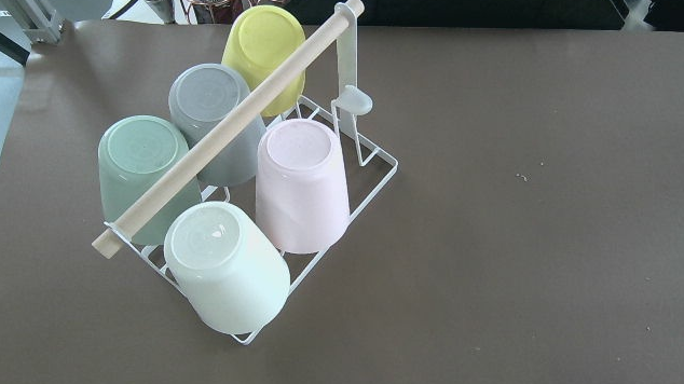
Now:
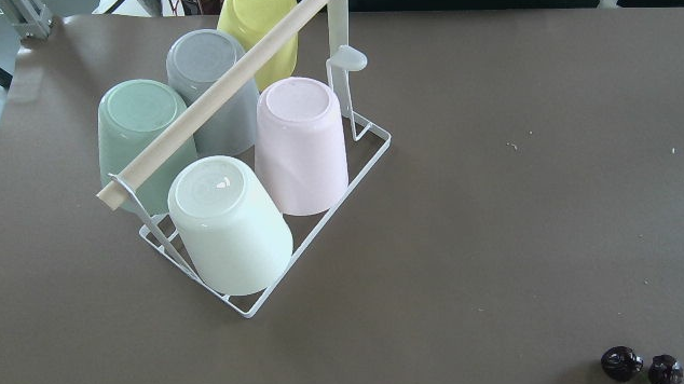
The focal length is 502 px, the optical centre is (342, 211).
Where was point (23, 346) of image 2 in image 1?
[25, 361]
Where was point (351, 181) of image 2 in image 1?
[354, 209]
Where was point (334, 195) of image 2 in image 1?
[333, 235]
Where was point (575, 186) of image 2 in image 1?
[584, 222]
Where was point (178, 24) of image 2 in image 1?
[190, 33]
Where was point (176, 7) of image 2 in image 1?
[188, 12]
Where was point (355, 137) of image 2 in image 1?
[361, 162]
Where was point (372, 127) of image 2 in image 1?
[380, 152]
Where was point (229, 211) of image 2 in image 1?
[224, 264]
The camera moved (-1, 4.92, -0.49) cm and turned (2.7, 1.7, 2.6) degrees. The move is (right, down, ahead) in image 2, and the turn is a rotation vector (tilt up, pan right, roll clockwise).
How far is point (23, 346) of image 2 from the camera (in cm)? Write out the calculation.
Same point in image 1: (25, 361)
Lens distortion: small
Corrected for the turn = (25, 361) rotated by (-2.7, -1.7, -2.6) degrees = (6, 406)
Shift in y = 406 - 346 = 60 px
Pixels from centre = 406 - 211 = 195 px
Depth = (focal length * move down - pixels from centre * move ahead) / shift = (502 * 4.92 - 195 * (-0.49)) / 60 = (2469.84 - (-95.55)) / 60 = 2565.39 / 60 = 42.8 cm
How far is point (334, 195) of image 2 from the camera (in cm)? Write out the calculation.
Same point in image 1: (333, 235)
Lens distortion: small
Corrected for the turn = (333, 235) rotated by (-2.7, -1.7, -2.6) degrees = (320, 260)
Shift in y = 260 - 195 = 65 px
Pixels from centre = 260 - 211 = 49 px
Depth = (focal length * move down - pixels from centre * move ahead) / shift = (502 * 4.92 - 49 * (-0.49)) / 65 = (2469.84 - (-24.01)) / 65 = 2493.85 / 65 = 38.4 cm
